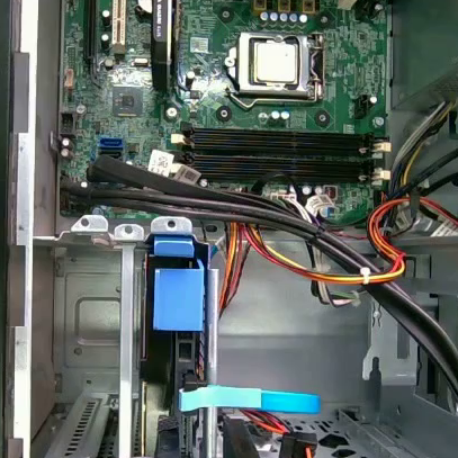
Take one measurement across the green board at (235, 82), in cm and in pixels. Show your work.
True size ≈ 23.5 cm
Edge pixels: (74, 82), (386, 82)
Size in pixels = 386 - 74 = 312 px
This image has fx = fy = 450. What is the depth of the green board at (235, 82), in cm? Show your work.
Distance = focal length * true size / size in pixels = 450 * 23.5 / 312 = 33.9 cm
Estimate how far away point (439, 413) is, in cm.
26.9
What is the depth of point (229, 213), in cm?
26.2
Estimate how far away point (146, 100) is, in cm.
32.7
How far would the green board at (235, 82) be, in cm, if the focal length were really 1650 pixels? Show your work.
Distance = focal length * true size / size in pixels = 1650 * 23.5 / 312 = 124.3 cm
